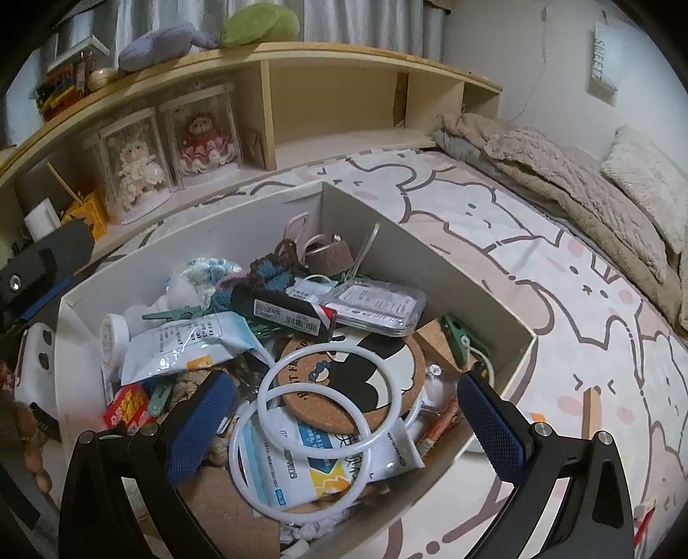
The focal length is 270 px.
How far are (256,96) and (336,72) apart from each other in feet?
1.391

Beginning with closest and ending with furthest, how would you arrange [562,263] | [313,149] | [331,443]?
[331,443]
[562,263]
[313,149]

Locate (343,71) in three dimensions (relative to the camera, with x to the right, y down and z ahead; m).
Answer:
(-0.011, -0.727, 0.630)

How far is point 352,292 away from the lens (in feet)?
0.692

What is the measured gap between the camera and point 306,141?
68.3cm

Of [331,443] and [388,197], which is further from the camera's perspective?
[388,197]

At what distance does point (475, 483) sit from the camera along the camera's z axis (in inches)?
6.84

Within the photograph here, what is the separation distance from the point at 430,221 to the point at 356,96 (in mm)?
629

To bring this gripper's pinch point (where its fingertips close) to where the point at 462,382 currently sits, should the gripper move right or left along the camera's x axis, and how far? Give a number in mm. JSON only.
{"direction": "right", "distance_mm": 48}

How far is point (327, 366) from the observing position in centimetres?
16.6

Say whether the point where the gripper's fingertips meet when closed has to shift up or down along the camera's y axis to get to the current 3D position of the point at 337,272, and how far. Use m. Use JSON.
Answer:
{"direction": "up", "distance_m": 0.057}

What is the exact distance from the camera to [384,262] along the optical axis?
0.818ft

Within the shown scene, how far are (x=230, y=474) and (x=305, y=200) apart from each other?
262mm

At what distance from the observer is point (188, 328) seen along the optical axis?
0.146 metres

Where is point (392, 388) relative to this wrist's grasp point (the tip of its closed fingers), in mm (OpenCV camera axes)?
(25, 17, 15)

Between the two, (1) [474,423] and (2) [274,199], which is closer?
(1) [474,423]

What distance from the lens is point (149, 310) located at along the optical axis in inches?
6.98

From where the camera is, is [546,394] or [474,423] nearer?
[474,423]

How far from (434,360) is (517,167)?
681 millimetres

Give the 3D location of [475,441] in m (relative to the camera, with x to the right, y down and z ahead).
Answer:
(0.108, 0.123, 0.180)

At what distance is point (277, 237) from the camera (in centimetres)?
27.6

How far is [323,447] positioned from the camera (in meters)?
0.128

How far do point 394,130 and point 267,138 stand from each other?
0.593 m

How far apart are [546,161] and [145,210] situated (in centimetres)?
97.1

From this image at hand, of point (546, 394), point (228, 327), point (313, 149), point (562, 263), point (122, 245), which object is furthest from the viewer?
point (313, 149)

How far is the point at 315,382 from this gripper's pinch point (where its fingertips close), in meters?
0.037

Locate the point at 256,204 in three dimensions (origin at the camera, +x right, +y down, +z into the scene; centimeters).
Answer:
(-8.9, -9.0, 23.9)
